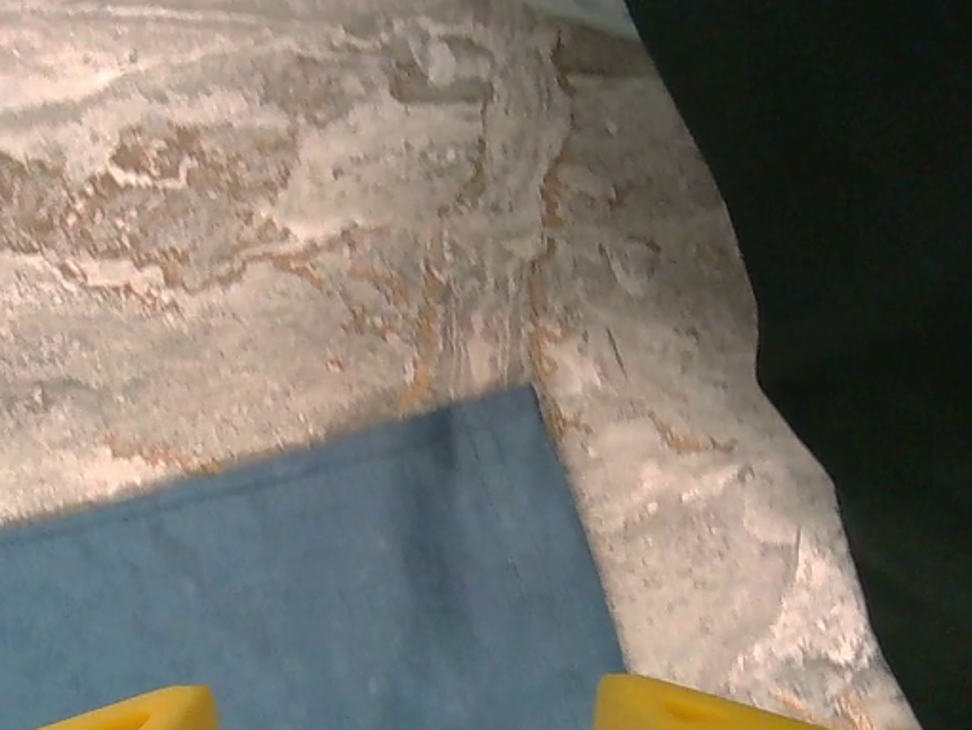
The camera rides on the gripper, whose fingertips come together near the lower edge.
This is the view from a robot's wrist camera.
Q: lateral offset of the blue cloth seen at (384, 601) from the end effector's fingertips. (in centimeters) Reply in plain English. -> Maybe 0.4 centimeters left.
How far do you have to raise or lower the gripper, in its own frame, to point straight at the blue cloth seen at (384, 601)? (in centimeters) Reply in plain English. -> Move 3.9 centimeters down.
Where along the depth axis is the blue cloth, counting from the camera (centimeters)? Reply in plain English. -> About 17.6 centimeters from the camera.
